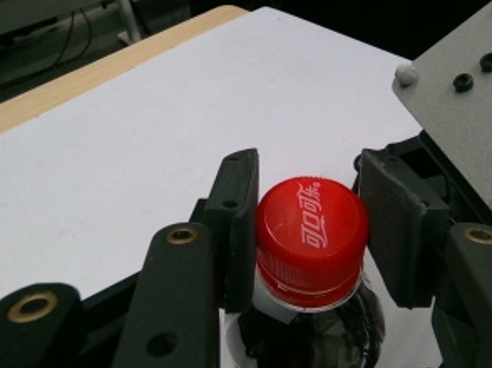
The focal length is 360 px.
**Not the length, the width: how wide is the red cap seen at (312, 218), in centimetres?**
2.8

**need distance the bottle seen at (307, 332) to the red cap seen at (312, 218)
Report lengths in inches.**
1.4

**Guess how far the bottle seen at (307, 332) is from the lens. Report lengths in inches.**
4.2

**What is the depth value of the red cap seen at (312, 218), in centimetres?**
9.8

